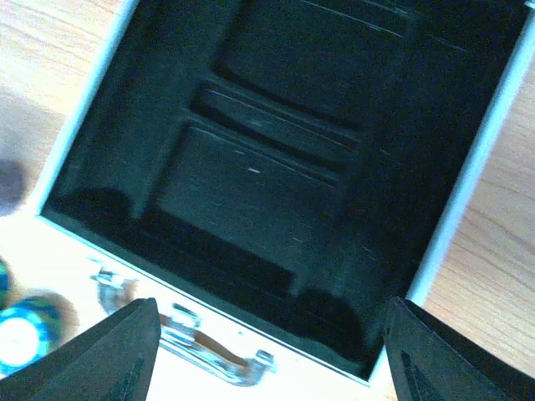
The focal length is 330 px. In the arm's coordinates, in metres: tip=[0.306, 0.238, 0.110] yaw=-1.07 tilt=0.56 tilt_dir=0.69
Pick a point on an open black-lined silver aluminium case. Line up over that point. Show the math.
Open black-lined silver aluminium case: at (252, 185)
Going straight down, the gripper lands at: (291, 276)
Gap right in the picture ≈ -0.023 m
Gap up in the picture ≈ 0.052 m
Picture right, in the arm's axes = (cos(yaw), sin(yaw)) = (cos(-1.07), sin(-1.07)) = (0.480, -0.877)
Picture up, in the arm's axes = (-sin(yaw), cos(yaw)) = (0.877, 0.480)
Move = gap right × picture right + gap up × picture up = -0.023 × (0.480, -0.877) + 0.052 × (0.877, 0.480) = (0.035, 0.045) m
Goal = tip + move = (0.306, 0.238) + (0.035, 0.045) = (0.341, 0.283) m
Distance to move = √(0.035² + 0.045²) = 0.057 m
Lined up before moving (within 0.02 m)? 0.057 ≥ 0.02, so no
